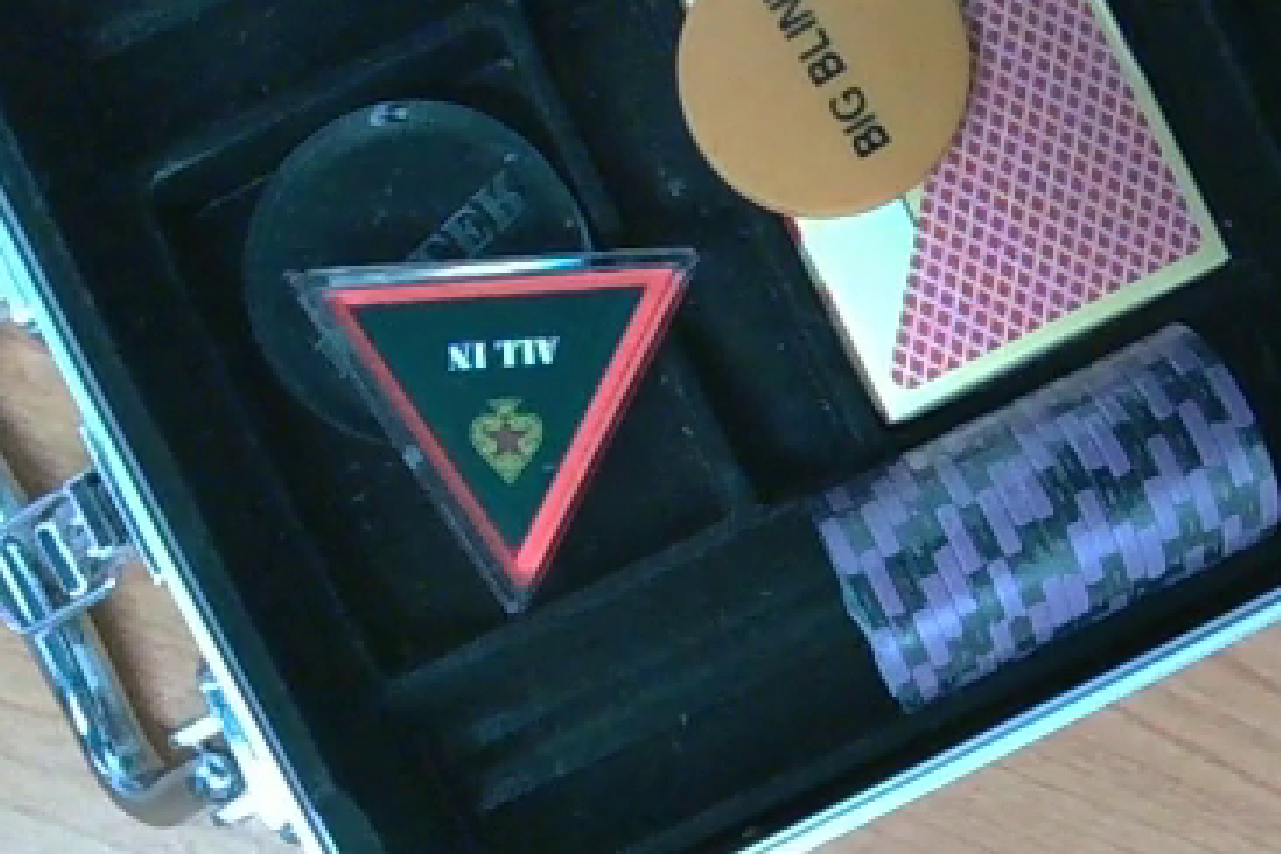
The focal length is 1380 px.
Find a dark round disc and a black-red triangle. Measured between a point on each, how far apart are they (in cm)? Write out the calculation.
Dark round disc: at (407, 176), depth ≈ 24.2 cm
Black-red triangle: at (509, 369), depth ≈ 23.7 cm
Difference in the image plane ≈ 4.0 cm
Depth difference = 24.2 - 23.7 = 0.5 cm
Straight-line distance = sqrt(difference in the image plane^2 + depth difference^2) = sqrt(4.0^2 + 0.5^2) = 4.0 cm
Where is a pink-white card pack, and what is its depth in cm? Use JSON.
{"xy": [1062, 211], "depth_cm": 23.1}
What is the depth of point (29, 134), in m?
0.22
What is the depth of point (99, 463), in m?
0.23
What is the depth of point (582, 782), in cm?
24.7
